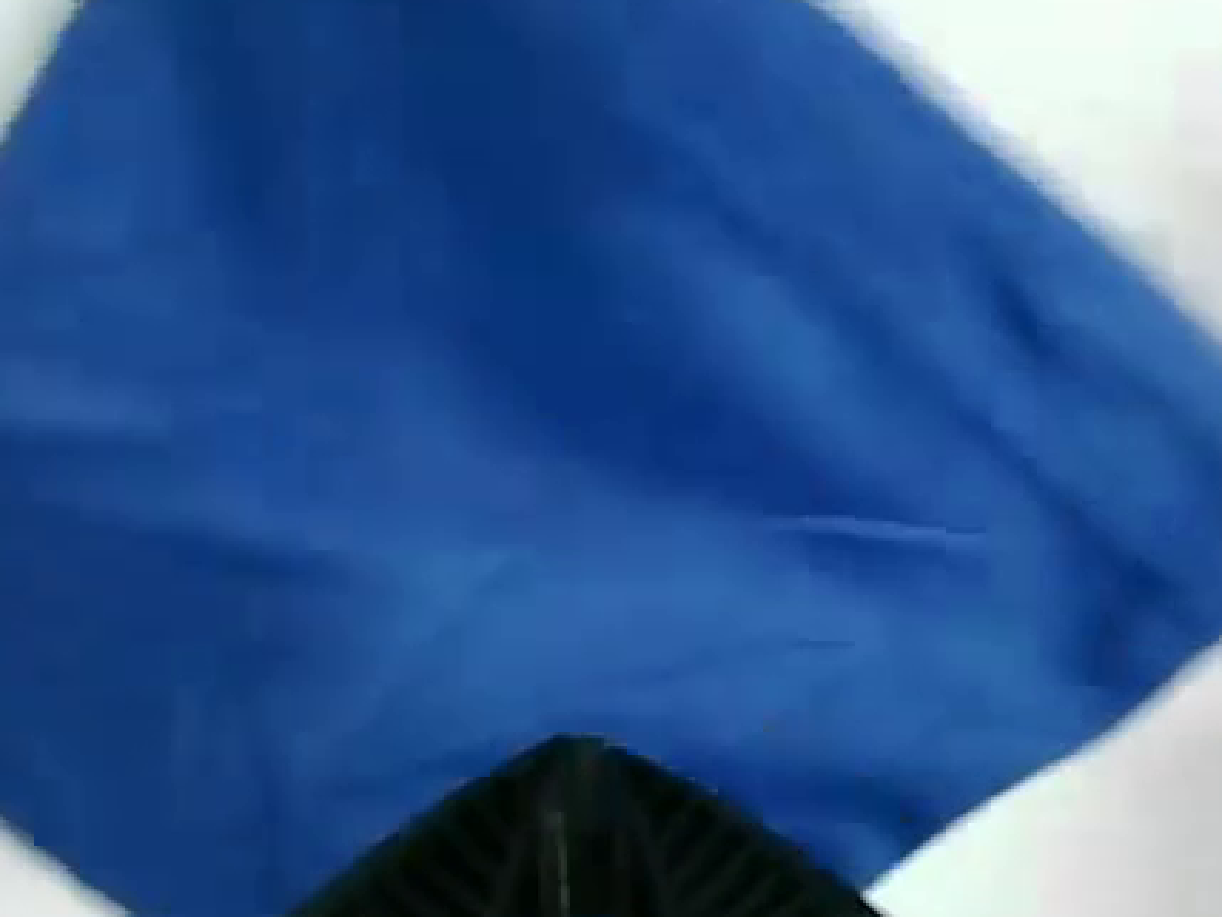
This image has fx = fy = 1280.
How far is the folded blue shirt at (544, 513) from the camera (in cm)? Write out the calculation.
True span ~ 17.0 cm
Edges: (21, 114), (947, 821)
Span in pixels = sqrt((947 - 21)**2 + (821 - 114)**2) = 1165 px
Depth = focal length * true span / span in pixels = 1280 * 17.0 / 1165 = 18.7 cm
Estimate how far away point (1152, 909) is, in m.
0.22
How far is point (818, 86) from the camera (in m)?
0.17
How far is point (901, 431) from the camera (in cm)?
18.7
